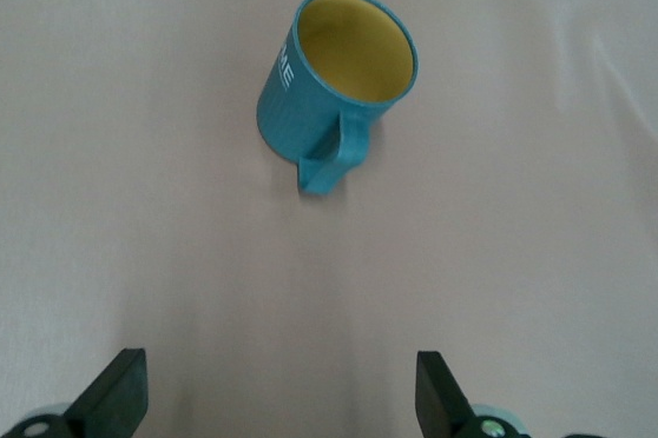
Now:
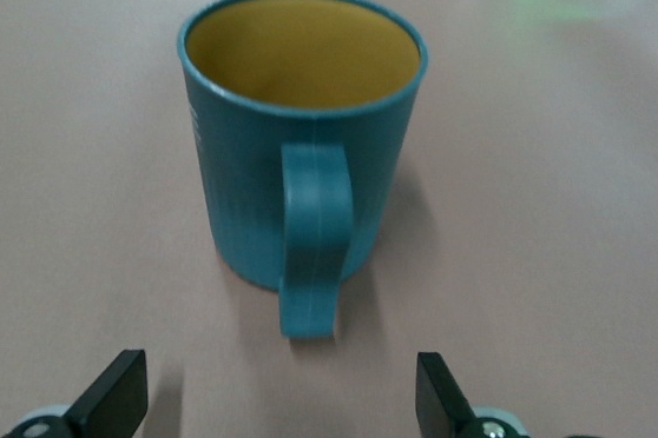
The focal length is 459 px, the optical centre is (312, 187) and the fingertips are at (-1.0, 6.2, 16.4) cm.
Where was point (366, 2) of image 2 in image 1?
[390, 14]
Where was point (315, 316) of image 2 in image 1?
[326, 185]
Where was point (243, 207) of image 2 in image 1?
[296, 121]
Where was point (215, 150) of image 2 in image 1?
[297, 95]
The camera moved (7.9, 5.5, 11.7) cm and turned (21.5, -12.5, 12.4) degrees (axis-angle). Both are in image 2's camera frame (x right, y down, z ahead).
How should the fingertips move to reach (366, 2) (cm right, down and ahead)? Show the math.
Match in image 1: (390, 14)
Lens distortion: small
With the camera's turn undone = (390, 14) rotated by (-21.5, 12.5, -12.4) degrees = (468, 166)
Shift in y = 166 - 2 = 164 px
Pixels from centre = 166 - 187 = -21 px
Depth = (focal length * move down - pixels from centre * move ahead) / shift = (459 * 5.5 - (-21) * 11.7) / 164 = (2524.5 - (-245.7)) / 164 = 2770.2 / 164 = 16.9 cm
Right of the camera = (x - centre x) * depth / focal length = (366 - 312) * 16.9 / 459 = 2.0 cm
Down from the camera = (y - centre y) * depth / focal length = (2 - 187) * 16.9 / 459 = -6.8 cm
From the fingertips = (right, down, depth) - fingertips = (2.0, -6.8, 16.9) - (-1.0, 6.2, 16.4) = (3.0, -13.0, 0.5) cm
Is that point where the fingertips would close? no
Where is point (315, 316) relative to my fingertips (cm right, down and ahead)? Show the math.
Match in image 1: (326, 185)
Lens distortion: small
With the camera's turn undone = (326, 185) rotated by (-21.5, 12.5, -12.4) degrees = (453, 353)
Shift in x = 453 - 315 = 138 px
Pixels from centre = 453 - 312 = 141 px
Depth = (focal length * move right - pixels from centre * move ahead) / shift = (459 * 7.9 - 141 * 11.7) / 138 = (3626.1 - 1649.7) / 138 = 1976.4 / 138 = 14.3 cm
Right of the camera = (x - centre x) * depth / focal length = (315 - 312) * 14.3 / 459 = 0.1 cm
Down from the camera = (y - centre y) * depth / focal length = (316 - 187) * 14.3 / 459 = 4.0 cm
From the fingertips = (right, down, depth) - fingertips = (0.1, 4.0, 14.3) - (-1.0, 6.2, 16.4) = (1.1, -2.2, -2.1) cm
Is that point where the fingertips would close? no
